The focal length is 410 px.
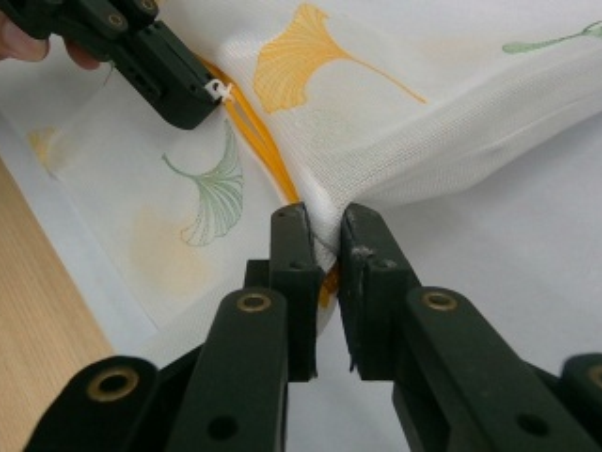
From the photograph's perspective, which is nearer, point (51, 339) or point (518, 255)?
point (518, 255)

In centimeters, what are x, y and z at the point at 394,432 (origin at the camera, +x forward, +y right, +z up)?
(14.2, 3.3, -7.2)

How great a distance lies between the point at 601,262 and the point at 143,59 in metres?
0.195

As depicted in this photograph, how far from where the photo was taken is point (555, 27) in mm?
194

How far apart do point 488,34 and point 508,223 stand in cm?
10.2

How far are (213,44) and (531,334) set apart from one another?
0.172 m

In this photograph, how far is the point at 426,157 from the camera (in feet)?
0.408

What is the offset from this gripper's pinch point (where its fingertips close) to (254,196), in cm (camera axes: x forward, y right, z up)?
(7.4, -2.9, 2.0)

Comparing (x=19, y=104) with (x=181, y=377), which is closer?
(x=181, y=377)

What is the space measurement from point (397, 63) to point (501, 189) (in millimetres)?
75

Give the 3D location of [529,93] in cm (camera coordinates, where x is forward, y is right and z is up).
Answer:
(13.7, 7.7, 4.5)

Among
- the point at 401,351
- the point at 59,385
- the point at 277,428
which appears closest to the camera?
the point at 277,428

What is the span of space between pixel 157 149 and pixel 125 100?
4.6cm

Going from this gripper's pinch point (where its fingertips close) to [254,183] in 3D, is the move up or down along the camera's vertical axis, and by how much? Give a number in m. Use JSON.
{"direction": "up", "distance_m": 0.026}

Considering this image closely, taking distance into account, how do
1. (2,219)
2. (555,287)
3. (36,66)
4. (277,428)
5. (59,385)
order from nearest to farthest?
(277,428) → (555,287) → (59,385) → (2,219) → (36,66)

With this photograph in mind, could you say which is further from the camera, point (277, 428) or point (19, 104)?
point (19, 104)

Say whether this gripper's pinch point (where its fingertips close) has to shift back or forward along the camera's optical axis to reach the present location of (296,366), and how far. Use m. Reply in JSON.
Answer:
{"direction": "back", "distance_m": 0.032}

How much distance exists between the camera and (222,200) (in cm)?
18.9

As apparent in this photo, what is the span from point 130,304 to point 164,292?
16 mm

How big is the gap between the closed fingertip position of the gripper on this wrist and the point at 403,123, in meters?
0.053

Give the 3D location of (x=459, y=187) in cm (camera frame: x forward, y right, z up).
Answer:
(15.9, 6.2, 1.5)

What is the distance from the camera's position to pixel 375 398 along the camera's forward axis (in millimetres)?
148

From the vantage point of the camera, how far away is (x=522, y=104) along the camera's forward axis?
13.9cm

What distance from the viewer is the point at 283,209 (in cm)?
10.8

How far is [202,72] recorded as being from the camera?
175 millimetres

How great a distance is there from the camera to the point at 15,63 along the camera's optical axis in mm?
284

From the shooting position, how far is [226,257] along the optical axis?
18.0 cm
